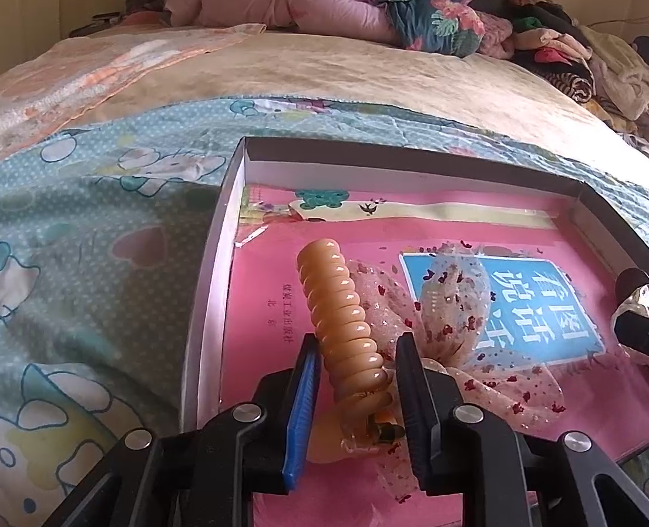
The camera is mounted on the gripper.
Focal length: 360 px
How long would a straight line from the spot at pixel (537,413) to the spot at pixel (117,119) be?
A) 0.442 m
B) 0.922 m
A
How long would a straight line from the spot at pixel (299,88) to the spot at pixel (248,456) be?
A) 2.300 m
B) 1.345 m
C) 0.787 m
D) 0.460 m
D
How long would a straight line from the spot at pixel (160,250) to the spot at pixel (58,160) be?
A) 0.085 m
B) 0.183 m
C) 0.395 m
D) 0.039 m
B
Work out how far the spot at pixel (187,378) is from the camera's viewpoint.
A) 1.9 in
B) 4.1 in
B
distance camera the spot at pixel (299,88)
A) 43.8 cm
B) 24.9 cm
A
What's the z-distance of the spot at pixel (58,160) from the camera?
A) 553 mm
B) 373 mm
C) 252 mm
C
